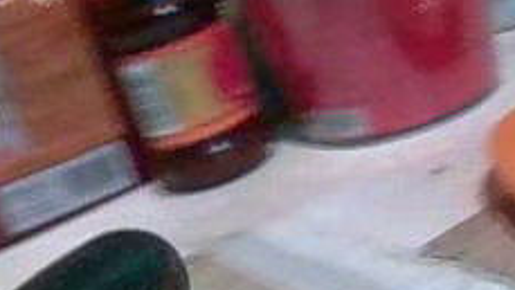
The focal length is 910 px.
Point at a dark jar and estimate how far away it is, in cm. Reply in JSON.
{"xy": [178, 68], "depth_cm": 39.8}
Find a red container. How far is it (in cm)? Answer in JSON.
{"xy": [378, 39], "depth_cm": 38.2}
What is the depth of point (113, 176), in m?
0.439
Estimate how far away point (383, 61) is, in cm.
38.7
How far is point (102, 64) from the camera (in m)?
0.422
